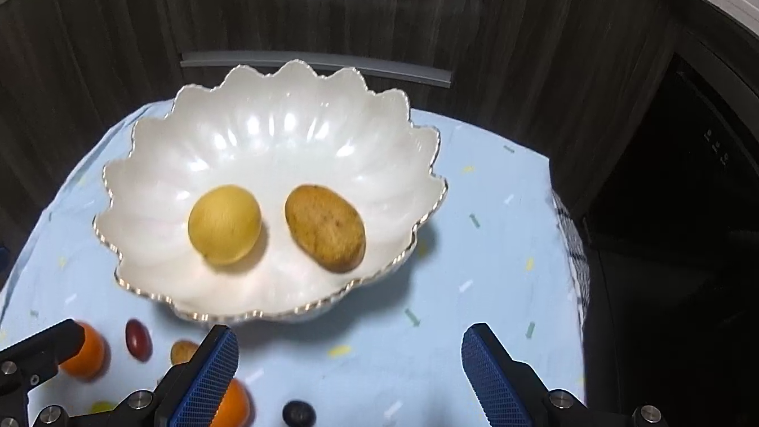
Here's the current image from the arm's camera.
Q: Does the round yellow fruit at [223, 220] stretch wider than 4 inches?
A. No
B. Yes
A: A
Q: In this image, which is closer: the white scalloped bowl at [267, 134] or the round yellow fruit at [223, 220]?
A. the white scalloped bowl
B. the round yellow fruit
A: B
